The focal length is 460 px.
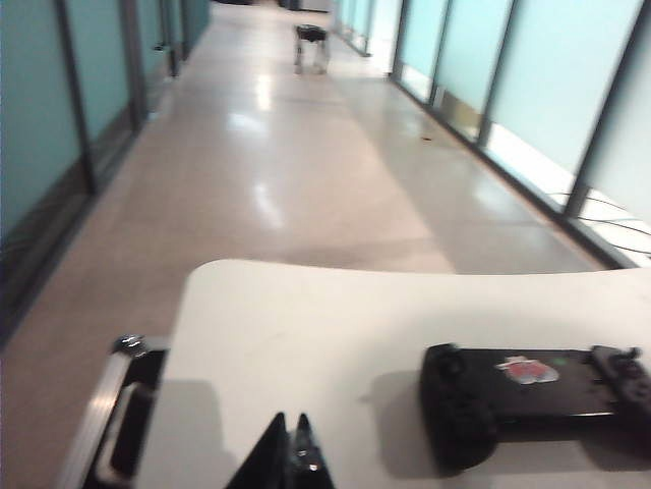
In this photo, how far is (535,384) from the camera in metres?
0.411

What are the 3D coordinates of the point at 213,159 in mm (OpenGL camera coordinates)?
(-721, 513, -2753)

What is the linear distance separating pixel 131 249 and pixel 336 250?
82.9cm

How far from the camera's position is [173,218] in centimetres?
209.4

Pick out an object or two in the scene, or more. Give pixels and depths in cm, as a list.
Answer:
- remote control (529, 391): 40.2 cm

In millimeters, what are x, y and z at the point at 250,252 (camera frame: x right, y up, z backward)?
(-345, -27, -1908)

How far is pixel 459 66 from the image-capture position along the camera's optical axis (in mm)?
3551

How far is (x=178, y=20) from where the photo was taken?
14.072ft

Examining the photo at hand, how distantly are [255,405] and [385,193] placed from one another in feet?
7.332

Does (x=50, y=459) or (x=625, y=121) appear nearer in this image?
(x=50, y=459)

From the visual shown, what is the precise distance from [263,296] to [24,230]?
1370mm

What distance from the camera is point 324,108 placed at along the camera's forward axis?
3.947 metres

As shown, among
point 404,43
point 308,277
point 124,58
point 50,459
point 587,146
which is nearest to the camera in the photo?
point 308,277

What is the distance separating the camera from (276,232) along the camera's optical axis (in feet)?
6.773

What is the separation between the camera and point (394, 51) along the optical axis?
16.207ft

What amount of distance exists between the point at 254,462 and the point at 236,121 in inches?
139.53

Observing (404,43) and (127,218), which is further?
(404,43)

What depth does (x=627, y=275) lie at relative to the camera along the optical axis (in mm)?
646
